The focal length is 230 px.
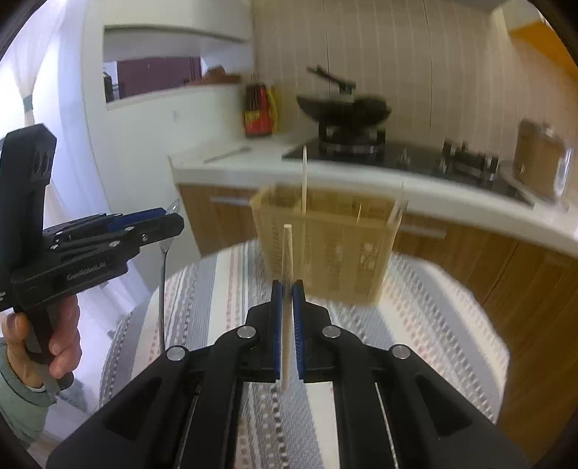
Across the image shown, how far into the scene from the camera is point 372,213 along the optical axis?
286 millimetres

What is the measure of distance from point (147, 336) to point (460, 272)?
0.680m

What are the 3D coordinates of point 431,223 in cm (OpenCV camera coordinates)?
(30.4, -2.3, 41.3)

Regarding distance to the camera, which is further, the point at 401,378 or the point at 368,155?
the point at 368,155

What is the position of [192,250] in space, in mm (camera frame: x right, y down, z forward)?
(-360, 62, 789)

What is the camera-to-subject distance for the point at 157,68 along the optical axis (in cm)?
100.3

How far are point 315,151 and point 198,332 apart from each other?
543 mm

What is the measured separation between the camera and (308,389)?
0.218 m

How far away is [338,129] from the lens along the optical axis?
0.646m

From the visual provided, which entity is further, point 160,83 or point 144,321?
point 160,83

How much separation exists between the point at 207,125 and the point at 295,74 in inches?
18.71

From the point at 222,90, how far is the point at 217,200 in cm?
48.8

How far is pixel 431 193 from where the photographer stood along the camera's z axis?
37.2 centimetres

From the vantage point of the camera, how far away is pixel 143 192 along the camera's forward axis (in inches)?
21.38

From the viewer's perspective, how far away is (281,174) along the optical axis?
488mm

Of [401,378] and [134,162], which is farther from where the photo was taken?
[134,162]

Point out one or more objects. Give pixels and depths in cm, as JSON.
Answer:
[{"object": "slatted tan plastic basket", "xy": [325, 245], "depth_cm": 26.9}, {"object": "pale wooden chopstick", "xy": [287, 289], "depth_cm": 11.6}, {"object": "striped woven tablecloth", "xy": [416, 325], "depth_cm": 26.4}]

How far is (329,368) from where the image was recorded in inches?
2.65
